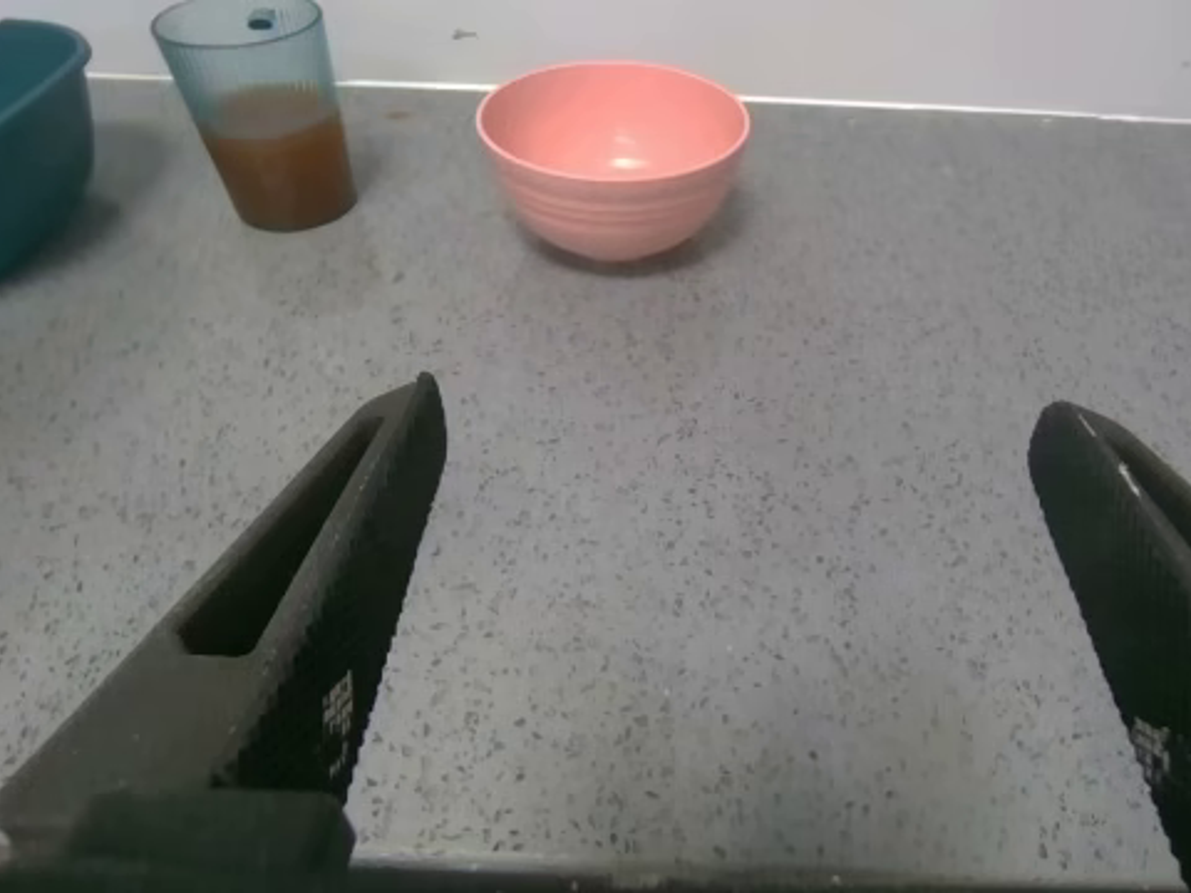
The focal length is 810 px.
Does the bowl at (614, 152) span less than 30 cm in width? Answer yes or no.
yes
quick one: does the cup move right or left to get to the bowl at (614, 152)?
right
